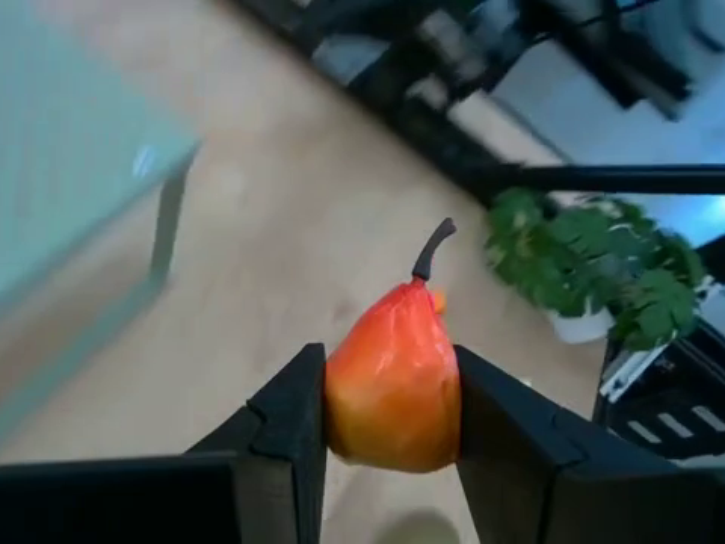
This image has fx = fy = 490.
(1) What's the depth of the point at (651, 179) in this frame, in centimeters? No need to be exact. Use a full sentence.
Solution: In this image, the depth of the point at (651, 179) is roughly 46 cm.
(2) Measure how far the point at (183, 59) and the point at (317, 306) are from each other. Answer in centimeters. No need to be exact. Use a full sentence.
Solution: Between the point at (183, 59) and the point at (317, 306), the distance is 28 cm.
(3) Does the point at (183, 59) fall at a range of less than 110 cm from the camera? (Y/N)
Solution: Y
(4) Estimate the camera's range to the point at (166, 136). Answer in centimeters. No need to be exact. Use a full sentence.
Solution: The point at (166, 136) sits 23 cm from the camera.
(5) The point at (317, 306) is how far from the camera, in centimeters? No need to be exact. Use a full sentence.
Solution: The z-distance from the camera to the point at (317, 306) is 40 cm.
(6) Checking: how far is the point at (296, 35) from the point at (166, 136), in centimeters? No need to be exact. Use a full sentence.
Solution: distance from the point at (296, 35) to the point at (166, 136) is roughly 35 cm
